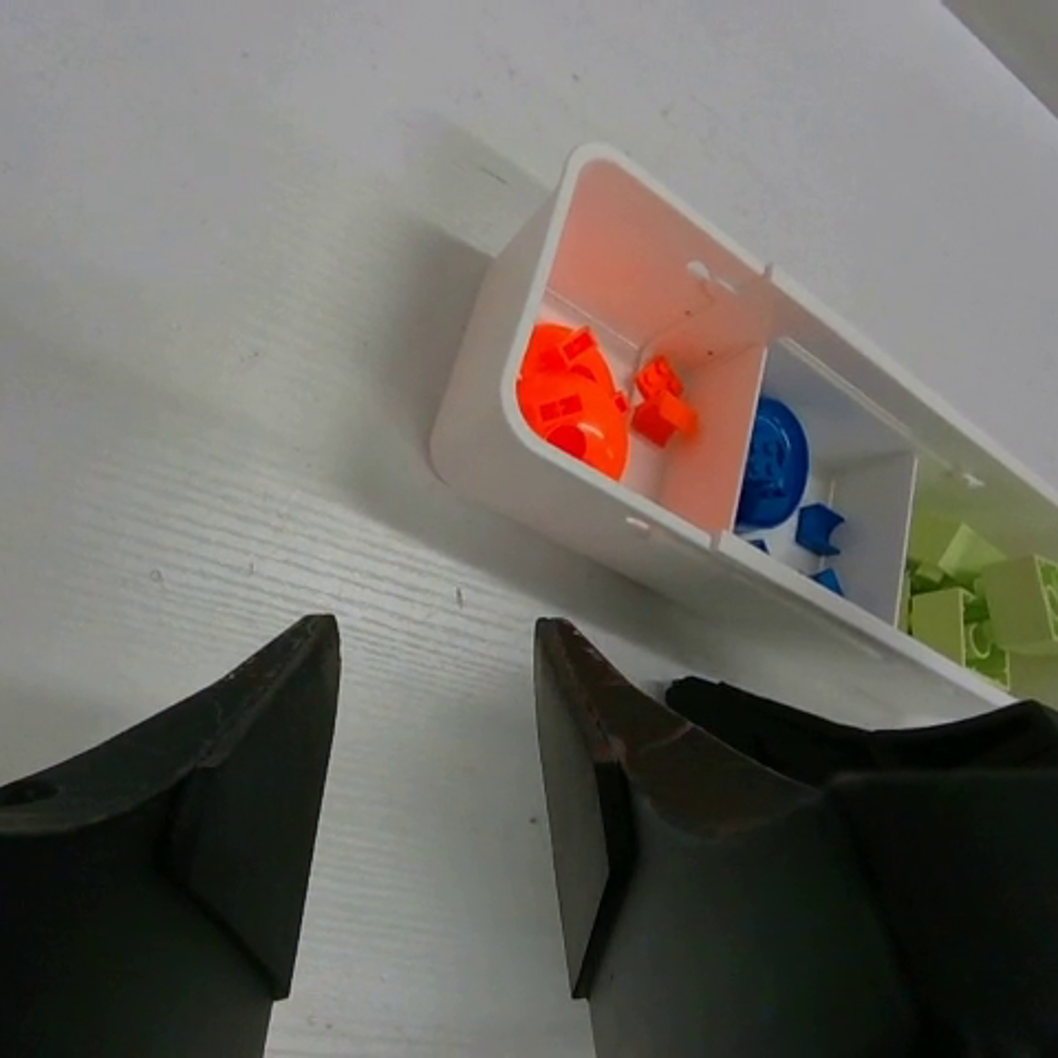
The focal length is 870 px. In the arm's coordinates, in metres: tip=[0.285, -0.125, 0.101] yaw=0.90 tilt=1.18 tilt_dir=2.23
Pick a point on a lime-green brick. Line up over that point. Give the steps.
Lime-green brick: pixel (1037, 600)
Going straight down, the gripper lands at: (273, 671)
Error right in the picture ≈ 0.254 m
Error up in the picture ≈ 0.029 m
Picture right, in the arm's axes = (cos(yaw), sin(yaw)) = (cos(0.90), sin(0.90)) = (0.622, 0.783)
Picture up, in the arm's axes = (-sin(yaw), cos(yaw)) = (-0.783, 0.622)
Move = error right * picture right + error up * picture up = 0.254 * (0.622, 0.783) + 0.029 * (-0.783, 0.622) = (0.135, 0.217) m
Target = tip + move = (0.285, -0.125) + (0.135, 0.217) = (0.420, 0.092) m
Distance to move = sqrt(0.135^2 + 0.217^2) = 0.256 m
Already lined up (within 0.02 m)? 0.256 >= 0.02, so no
